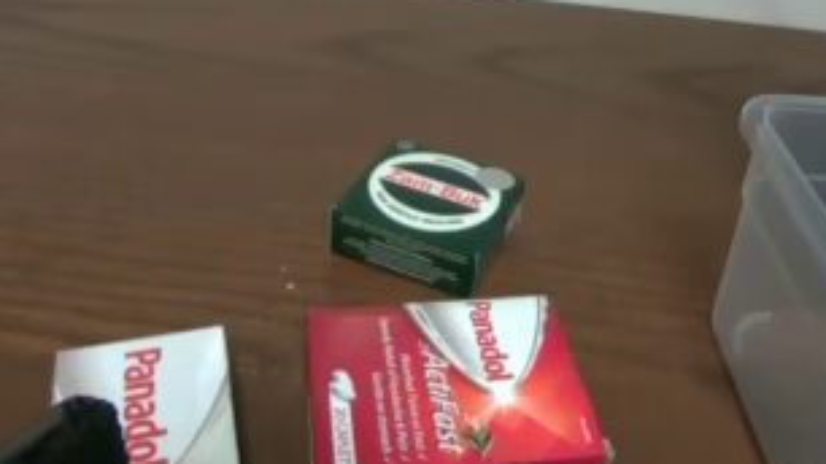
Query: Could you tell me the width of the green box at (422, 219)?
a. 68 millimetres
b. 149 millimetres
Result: a.
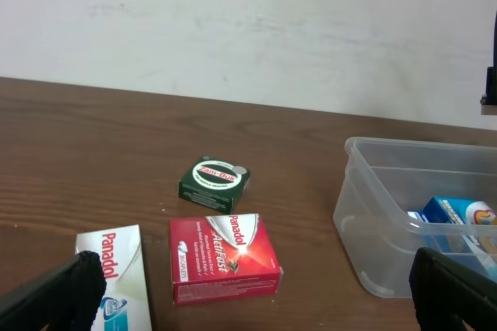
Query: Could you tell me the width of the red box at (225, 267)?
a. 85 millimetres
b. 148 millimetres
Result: a.
